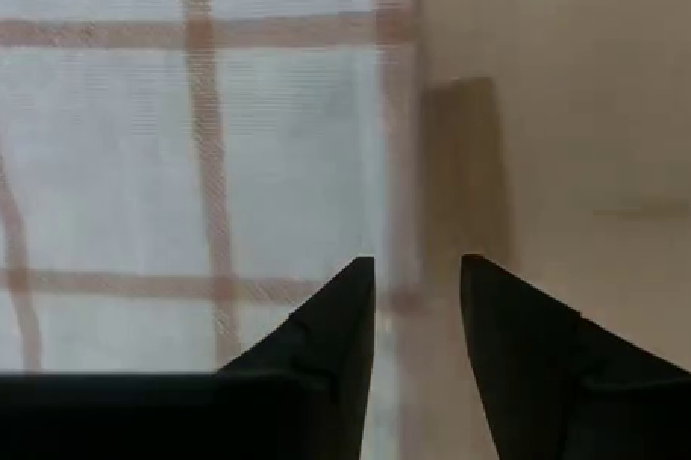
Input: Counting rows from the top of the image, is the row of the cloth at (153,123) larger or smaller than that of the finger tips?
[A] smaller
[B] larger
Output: A
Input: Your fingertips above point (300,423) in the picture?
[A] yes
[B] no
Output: A
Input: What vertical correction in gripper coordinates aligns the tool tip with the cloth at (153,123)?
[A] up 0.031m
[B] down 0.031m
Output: A
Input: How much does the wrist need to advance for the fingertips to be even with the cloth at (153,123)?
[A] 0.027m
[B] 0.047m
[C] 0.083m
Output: A
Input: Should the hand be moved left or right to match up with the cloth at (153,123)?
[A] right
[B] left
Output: B
